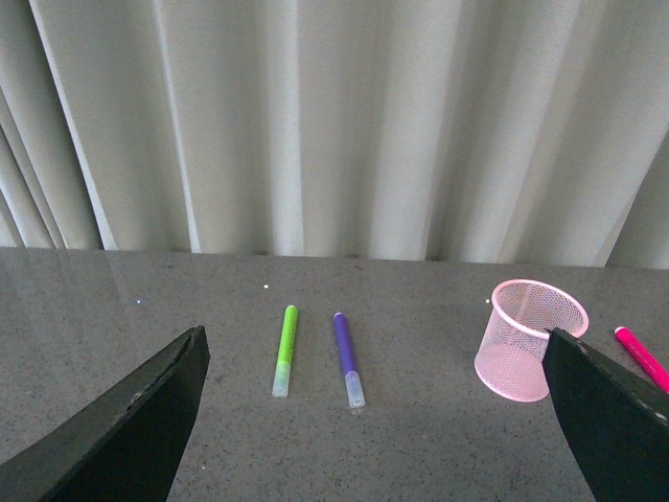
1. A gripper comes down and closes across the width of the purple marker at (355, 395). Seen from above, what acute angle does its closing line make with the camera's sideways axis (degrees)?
About 10°.
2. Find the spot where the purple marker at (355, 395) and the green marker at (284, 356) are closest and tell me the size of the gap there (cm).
About 4.4 centimetres.
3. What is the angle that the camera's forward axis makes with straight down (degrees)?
About 60°.
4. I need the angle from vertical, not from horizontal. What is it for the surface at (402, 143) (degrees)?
About 4°.
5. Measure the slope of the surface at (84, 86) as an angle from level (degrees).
About 86°.
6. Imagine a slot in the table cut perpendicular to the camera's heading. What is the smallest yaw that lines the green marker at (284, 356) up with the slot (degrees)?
About 89°.
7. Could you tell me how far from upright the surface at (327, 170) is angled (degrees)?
About 4°.
